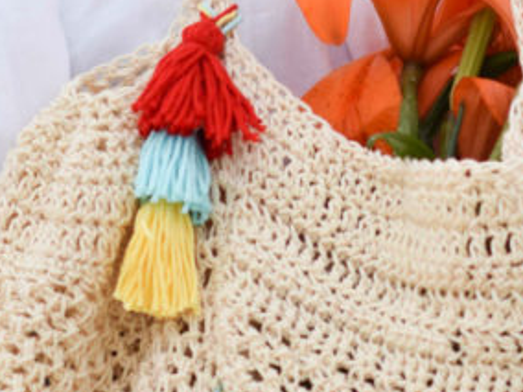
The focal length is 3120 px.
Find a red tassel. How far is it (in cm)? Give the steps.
Location: (197, 91)
Endpoints: (181, 32), (218, 159)
Apparent span = √((218 - 181)² + (159 - 32)²) = 132 px
Physical span ≈ 5.2 cm
Distance from the camera = focal length · physical span / apparent span = 3120 · 5.2 / 132 = 122.9 cm
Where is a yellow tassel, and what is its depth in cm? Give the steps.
Location: (161, 262)
Endpoints: (159, 317), (162, 201)
Apparent span = √((162 - 159)² + (317 - 201)²) = 116 px
Physical span ≈ 4.6 cm
Distance from the camera = focal length · physical span / apparent span = 3120 · 4.6 / 116 = 123.7 cm
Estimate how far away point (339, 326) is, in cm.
124.2
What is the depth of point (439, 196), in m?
1.23
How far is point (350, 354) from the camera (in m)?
1.24
